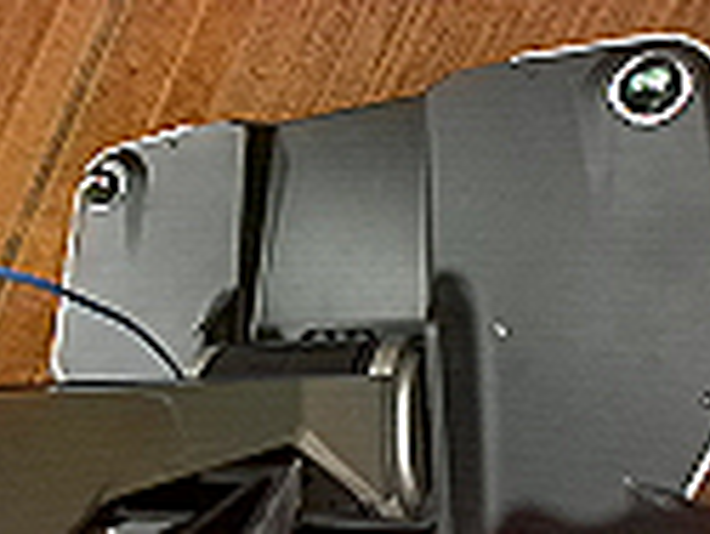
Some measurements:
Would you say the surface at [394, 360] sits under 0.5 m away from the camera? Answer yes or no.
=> yes
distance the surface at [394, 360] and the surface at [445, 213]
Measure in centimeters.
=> It's about 14.5 cm.
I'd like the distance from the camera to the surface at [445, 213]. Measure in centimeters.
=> 42.2 cm.
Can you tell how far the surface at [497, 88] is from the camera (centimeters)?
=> Estimated at 42.7 cm.
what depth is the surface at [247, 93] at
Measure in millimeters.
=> I'd say 858 mm.
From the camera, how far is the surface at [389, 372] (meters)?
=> About 0.330 m from the camera.
